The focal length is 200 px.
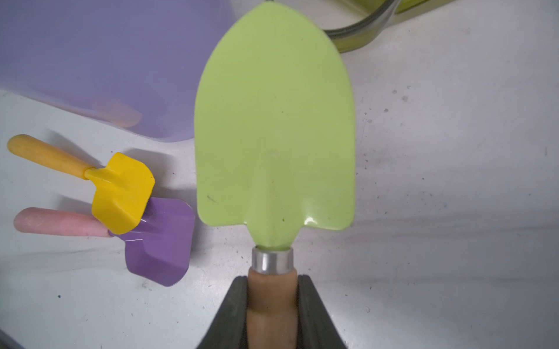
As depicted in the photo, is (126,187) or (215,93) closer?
(215,93)

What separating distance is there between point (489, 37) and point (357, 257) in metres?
0.214

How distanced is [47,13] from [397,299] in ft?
0.829

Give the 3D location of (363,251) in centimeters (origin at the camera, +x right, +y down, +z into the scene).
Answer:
(6.9, 6.0, 16.6)

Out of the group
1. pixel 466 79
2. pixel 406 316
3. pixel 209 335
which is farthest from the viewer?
pixel 466 79

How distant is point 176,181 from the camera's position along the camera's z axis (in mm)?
206

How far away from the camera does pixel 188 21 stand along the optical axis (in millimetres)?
116

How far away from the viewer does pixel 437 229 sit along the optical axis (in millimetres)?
160

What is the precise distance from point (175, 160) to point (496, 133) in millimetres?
292

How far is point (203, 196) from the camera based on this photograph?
0.084 metres

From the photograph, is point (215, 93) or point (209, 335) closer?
point (209, 335)

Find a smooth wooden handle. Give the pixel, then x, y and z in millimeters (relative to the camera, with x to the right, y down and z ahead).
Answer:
[271,303], at (-3, 46, 75)

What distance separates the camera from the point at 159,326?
182 mm

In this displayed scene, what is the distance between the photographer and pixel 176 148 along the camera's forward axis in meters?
0.213

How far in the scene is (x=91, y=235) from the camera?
0.643ft

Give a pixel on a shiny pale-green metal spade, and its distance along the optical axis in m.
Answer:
[274,119], 0.083 m

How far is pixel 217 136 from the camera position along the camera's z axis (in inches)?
3.33

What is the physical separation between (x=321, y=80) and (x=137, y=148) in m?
0.230

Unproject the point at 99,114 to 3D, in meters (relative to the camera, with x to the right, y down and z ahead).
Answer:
(-0.126, -0.039, 0.132)
